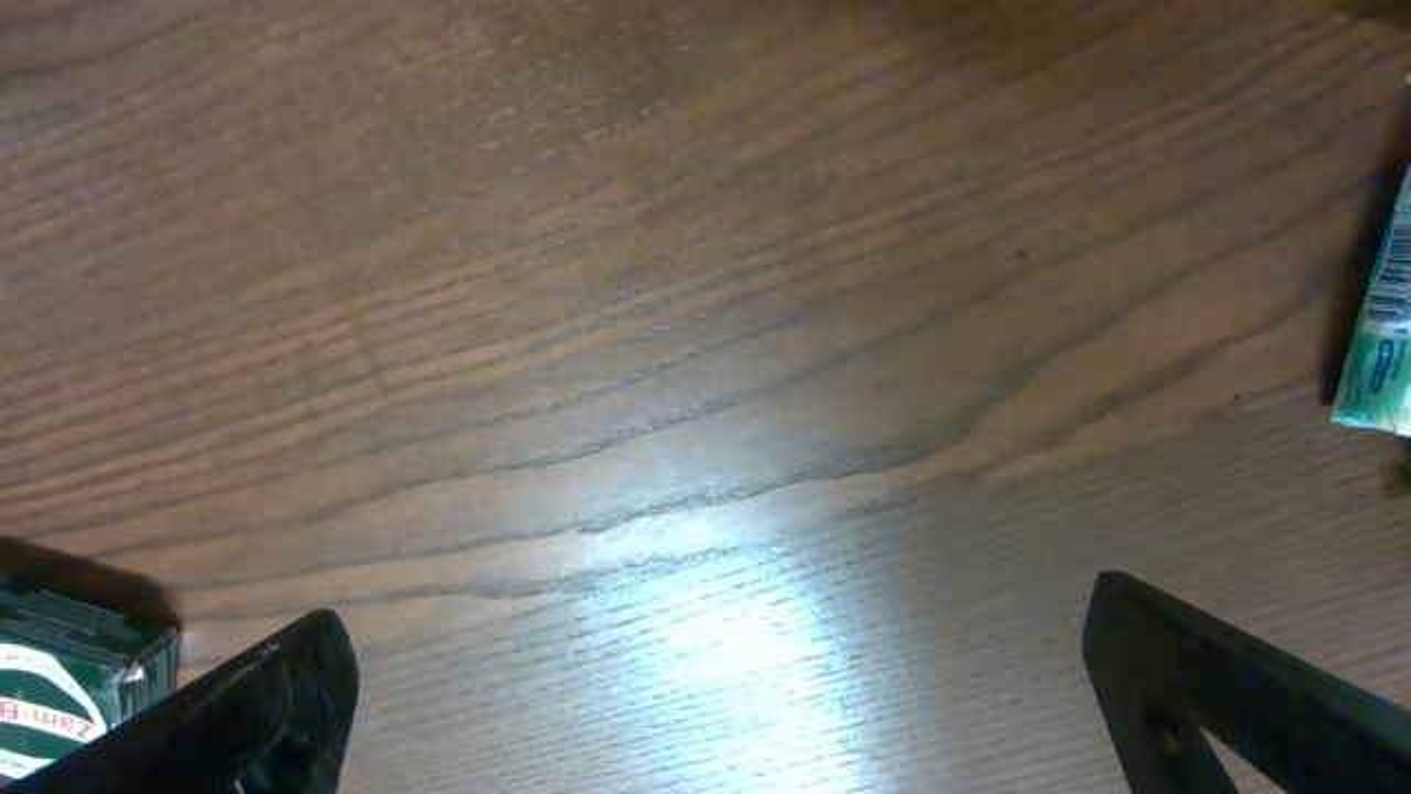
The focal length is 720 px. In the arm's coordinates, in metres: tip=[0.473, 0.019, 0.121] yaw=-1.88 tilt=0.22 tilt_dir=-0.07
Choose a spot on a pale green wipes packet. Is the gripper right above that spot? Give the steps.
Pale green wipes packet: pixel (1374, 389)
Spot straight below the gripper: (722, 417)
Error right in the picture ≈ 0.181 m
Error up in the picture ≈ 0.015 m
Picture right, in the arm's axes = (cos(yaw), sin(yaw)) = (cos(-1.88), sin(-1.88)) = (-0.304, -0.953)
Picture up, in the arm's axes = (-sin(yaw), cos(yaw)) = (0.953, -0.304)
Move = error right × picture right + error up × picture up = 0.181 × (-0.304, -0.953) + 0.015 × (0.953, -0.304) = (-0.041, -0.177) m
New position = tip + move = (0.473, 0.019) + (-0.041, -0.177) = (0.432, -0.158) m
Length of the move = √((-0.041)² + (-0.177)²) = 0.182 m
Lined up (within 0.02 m)? 0.182 ≥ 0.02, so no
